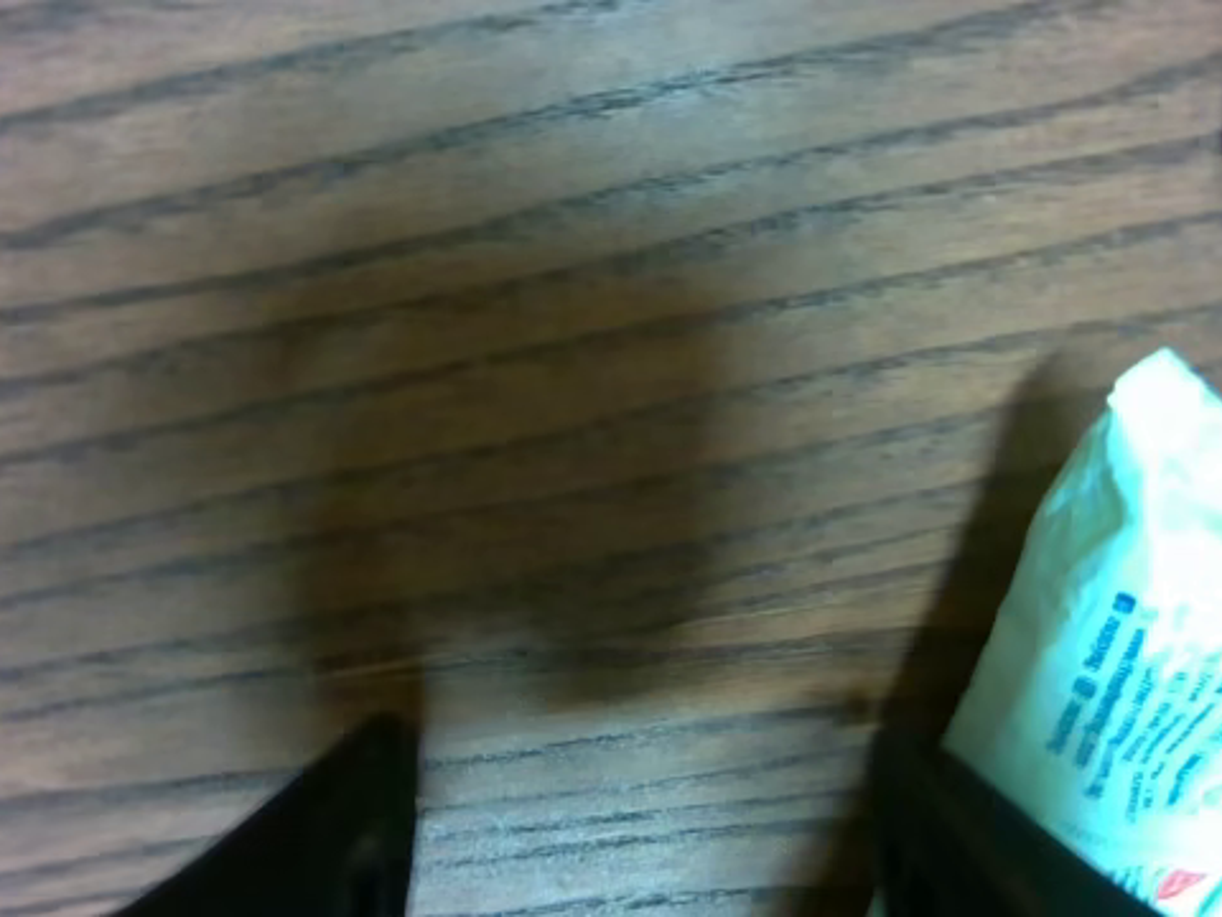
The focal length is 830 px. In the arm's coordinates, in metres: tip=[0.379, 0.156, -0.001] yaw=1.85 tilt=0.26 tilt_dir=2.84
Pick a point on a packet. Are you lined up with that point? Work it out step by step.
Packet: pixel (1220, 717)
Going straight down, the gripper lands at: (652, 725)
Offset right in the image ≈ 0.048 m
Offset up in the image ≈ 0.014 m
Image right, in the arm's axes = (cos(yaw), sin(yaw)) = (cos(1.85), sin(1.85)) = (-0.276, 0.961)
Image up, in the arm's axes = (-sin(yaw), cos(yaw)) = (-0.961, -0.276)
Move = offset right × image right + offset up × image up = 0.048 × (-0.276, 0.961) + 0.014 × (-0.961, -0.276) = (-0.027, 0.042) m
Goal = tip + move = (0.379, 0.156) + (-0.027, 0.042) = (0.352, 0.198) m
Length of the move = √((-0.027)² + 0.042²) = 0.050 m
Lined up (within 0.02 m)? 0.050 ≥ 0.02, so no
